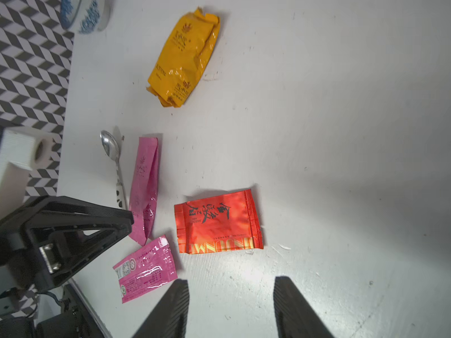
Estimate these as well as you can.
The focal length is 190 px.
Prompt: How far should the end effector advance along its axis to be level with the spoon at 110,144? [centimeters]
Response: 25.5 cm.

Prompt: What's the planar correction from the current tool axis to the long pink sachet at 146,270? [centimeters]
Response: Left by 9.3 cm / down by 13.6 cm.

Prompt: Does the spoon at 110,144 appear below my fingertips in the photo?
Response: No.

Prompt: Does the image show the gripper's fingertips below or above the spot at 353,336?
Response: Above.

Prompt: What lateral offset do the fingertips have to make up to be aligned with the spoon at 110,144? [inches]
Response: Left by 7.2 in.

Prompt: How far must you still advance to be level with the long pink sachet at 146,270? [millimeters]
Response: 111 mm.

